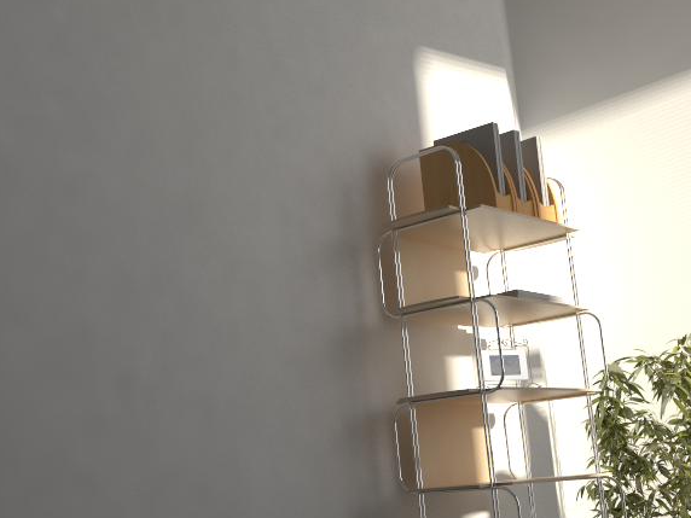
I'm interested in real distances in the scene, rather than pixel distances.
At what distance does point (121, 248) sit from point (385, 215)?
106 centimetres

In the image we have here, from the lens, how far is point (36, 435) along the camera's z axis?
7.22 ft

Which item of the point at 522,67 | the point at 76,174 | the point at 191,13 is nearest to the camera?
the point at 76,174

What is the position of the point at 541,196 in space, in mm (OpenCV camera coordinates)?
(601, -192, 3341)

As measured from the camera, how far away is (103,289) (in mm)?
2414

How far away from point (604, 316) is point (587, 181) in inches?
23.4

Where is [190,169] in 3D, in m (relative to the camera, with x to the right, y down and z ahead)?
(-0.39, -0.23, 2.70)

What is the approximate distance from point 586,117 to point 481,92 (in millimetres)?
1048

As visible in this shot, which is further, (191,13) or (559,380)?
(559,380)

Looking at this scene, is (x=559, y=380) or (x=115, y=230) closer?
(x=115, y=230)

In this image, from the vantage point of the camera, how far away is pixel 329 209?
3101mm

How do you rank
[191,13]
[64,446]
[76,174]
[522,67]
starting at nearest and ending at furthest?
[64,446], [76,174], [191,13], [522,67]

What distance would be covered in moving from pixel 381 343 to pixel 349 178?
0.50m

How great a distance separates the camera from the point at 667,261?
460 centimetres

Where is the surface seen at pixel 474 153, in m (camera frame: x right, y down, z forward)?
(0.37, -0.30, 3.16)

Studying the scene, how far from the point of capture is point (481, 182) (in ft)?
10.3

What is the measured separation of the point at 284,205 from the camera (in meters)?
2.95

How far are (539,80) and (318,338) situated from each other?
236cm

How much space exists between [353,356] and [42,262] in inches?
41.3

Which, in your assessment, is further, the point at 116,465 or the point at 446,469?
the point at 446,469

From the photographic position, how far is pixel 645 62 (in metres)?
4.77

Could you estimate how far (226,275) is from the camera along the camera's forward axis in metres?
2.73

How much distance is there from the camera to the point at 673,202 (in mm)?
4636
